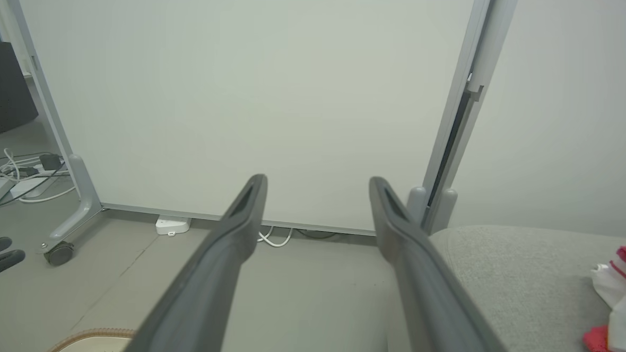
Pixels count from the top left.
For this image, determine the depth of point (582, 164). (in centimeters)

55.4 centimeters.

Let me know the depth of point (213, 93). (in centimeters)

57.6 centimeters.

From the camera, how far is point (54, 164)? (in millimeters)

1033 millimeters.

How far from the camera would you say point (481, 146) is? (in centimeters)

57.0 centimeters.

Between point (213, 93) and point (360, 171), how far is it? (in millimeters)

386 millimeters.

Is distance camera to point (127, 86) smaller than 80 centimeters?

Yes.

